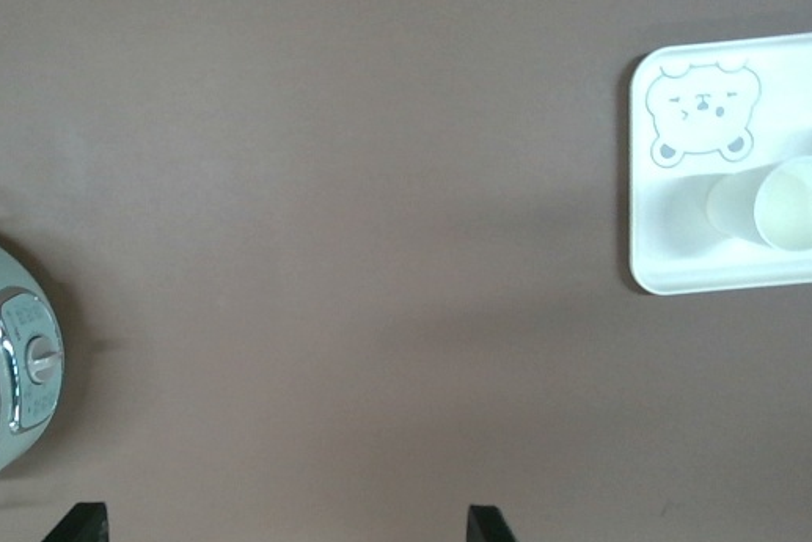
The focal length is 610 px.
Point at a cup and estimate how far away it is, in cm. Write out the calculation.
Location: (768, 206)
Endpoints: (764, 168), (764, 244)
Apparent span = 244 − 168 = 76 px
Actual span ≈ 6.0 cm
Depth = focal length × actual span ÷ apparent span = 610 × 6.0 ÷ 76 = 48.2 cm
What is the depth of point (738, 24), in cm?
53.5
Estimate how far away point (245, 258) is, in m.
0.578
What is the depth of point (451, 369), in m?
0.596
